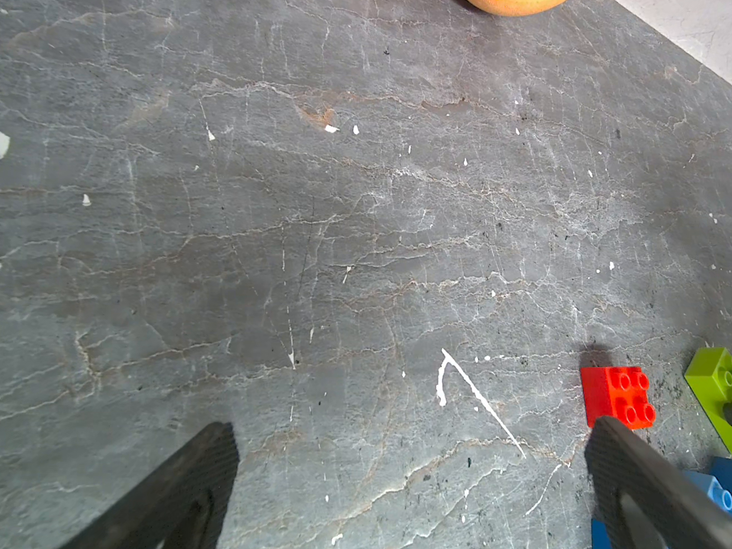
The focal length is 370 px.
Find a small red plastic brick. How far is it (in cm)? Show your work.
Location: (615, 387)
Endpoints: (584, 398), (646, 397)
Apparent size = sqrt((646 - 584)**2 + (398 - 397)**2) = 62 px
Physical size ~ 3.6 cm
Depth = focal length * physical size / apparent size = 370 * 3.6 / 62 = 21.5 cm
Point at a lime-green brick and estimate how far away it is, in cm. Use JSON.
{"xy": [715, 378], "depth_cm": 25.7}
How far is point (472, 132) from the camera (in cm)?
24.9
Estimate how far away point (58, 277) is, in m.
0.136
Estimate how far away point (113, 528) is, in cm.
6.1
